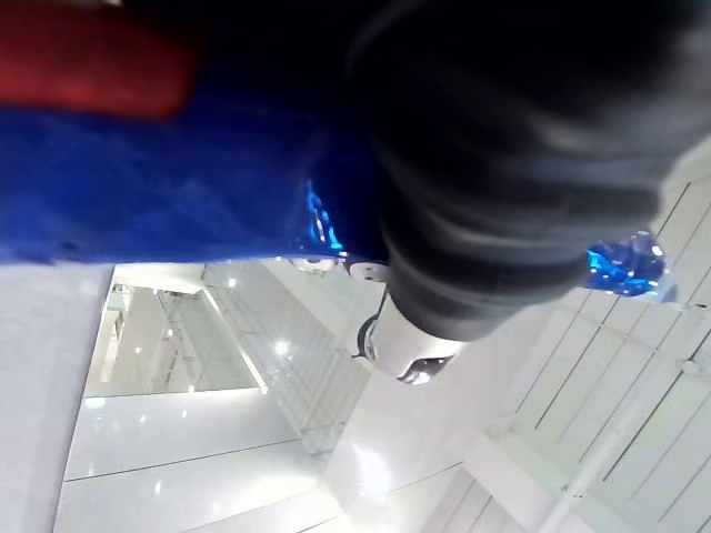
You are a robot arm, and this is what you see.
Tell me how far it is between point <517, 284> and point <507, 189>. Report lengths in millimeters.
About 19 millimeters, straight-line.

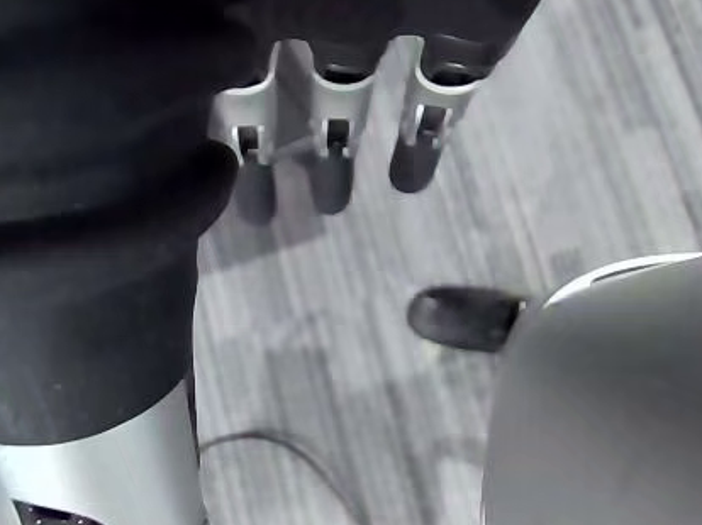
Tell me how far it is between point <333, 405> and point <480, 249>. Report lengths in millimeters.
About 251 millimeters, straight-line.

